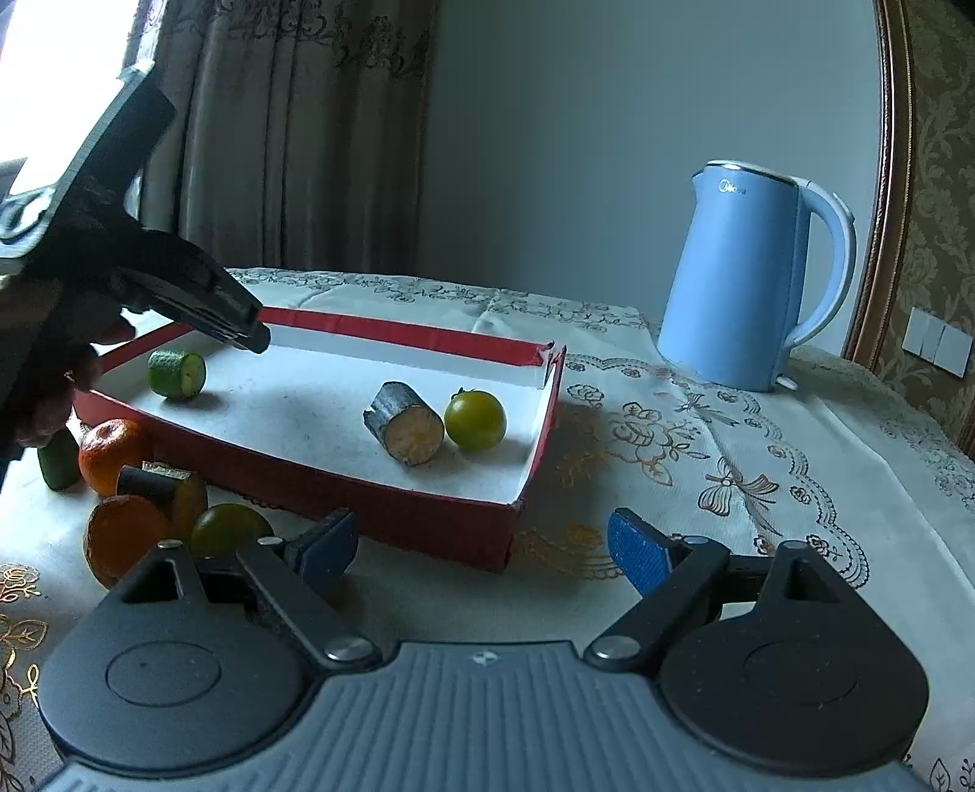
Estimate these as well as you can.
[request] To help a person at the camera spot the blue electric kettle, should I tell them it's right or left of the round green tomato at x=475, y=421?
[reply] Right.
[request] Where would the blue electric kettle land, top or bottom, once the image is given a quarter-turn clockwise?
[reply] Bottom.
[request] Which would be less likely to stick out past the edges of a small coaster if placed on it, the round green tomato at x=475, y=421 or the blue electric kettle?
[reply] The round green tomato.
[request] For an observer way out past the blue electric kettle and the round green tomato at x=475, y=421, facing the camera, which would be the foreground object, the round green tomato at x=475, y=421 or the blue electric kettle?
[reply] The blue electric kettle.
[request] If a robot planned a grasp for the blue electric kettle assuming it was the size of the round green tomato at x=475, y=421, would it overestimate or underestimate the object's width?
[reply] Underestimate.
